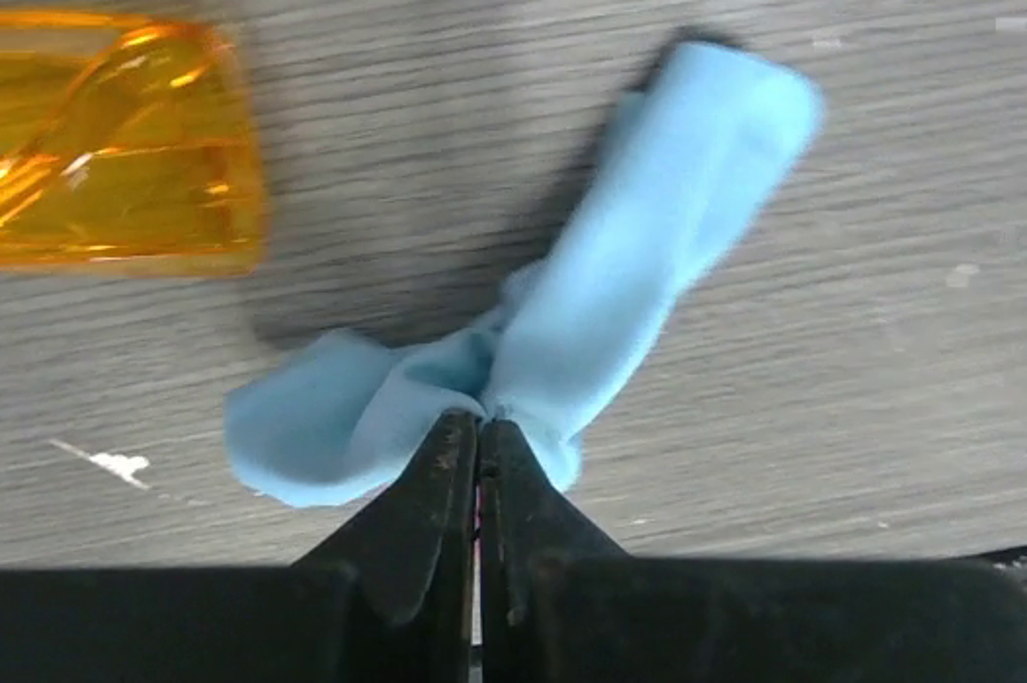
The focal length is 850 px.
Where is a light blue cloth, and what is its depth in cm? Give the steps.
Location: (330, 422)
Edges: (317, 504), (819, 114)
Span in pixels = sqrt((819 - 317)**2 + (504 - 114)**2) = 636 px
Actual span ~ 12.0 cm
Distance = focal length * actual span / span in pixels = 850 * 12.0 / 636 = 16.0 cm
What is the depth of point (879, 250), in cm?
17.8
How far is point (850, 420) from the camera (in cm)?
21.2
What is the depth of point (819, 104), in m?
0.15
